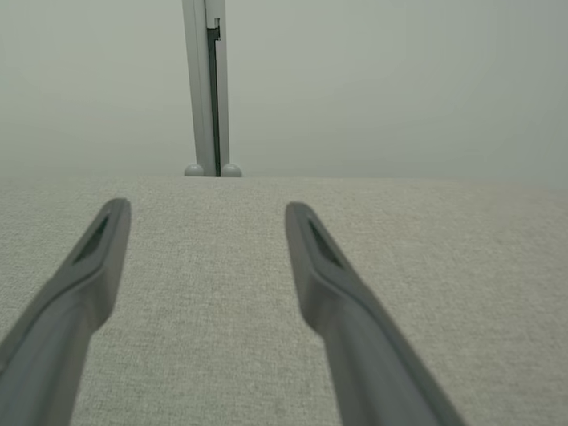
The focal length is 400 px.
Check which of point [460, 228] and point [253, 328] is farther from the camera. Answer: point [460, 228]
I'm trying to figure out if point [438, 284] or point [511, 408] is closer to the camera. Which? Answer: point [511, 408]
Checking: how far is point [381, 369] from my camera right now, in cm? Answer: 6.8 centimeters
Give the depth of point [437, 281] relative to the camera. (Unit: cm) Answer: 30.3 centimeters
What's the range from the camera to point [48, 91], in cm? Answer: 64.7 centimeters
